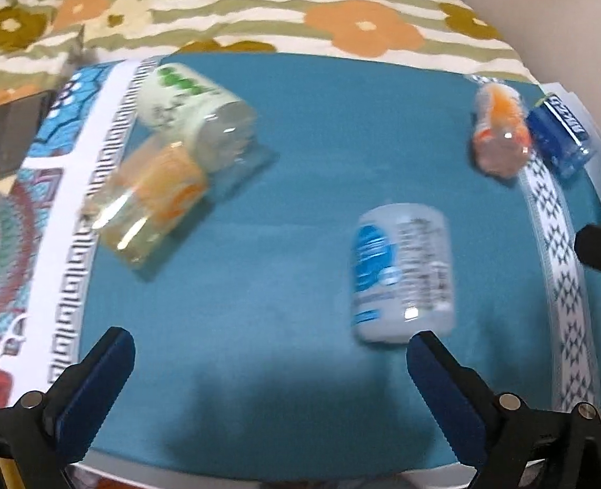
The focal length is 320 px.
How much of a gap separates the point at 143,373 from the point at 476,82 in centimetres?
48.0

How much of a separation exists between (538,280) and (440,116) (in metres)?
0.190

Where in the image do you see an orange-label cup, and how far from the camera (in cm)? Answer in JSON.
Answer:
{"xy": [150, 203], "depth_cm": 18.6}

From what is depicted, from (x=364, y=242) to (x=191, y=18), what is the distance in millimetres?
791

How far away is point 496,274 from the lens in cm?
23.8

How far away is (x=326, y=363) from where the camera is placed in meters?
0.205

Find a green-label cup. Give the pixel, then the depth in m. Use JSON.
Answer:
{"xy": [196, 110], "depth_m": 0.203}

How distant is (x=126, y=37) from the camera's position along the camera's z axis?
62.3 centimetres

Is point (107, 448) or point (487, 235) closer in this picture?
point (107, 448)

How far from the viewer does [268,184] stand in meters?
0.253

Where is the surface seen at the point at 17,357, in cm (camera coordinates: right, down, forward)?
(-23.0, 9.6, 17.8)

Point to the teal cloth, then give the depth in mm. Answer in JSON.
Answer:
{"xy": [301, 153], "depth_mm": 267}

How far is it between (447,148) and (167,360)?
11.88 inches

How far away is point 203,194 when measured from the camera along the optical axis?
0.807 feet

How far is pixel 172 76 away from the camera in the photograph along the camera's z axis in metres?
0.215

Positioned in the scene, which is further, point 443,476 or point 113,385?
point 443,476

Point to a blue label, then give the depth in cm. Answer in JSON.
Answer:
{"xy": [373, 256], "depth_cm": 18.6}

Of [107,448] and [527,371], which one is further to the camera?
[527,371]

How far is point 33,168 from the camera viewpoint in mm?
245

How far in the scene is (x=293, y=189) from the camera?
25.3 cm

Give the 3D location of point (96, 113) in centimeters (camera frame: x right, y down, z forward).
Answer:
(-21.5, -14.0, 27.5)
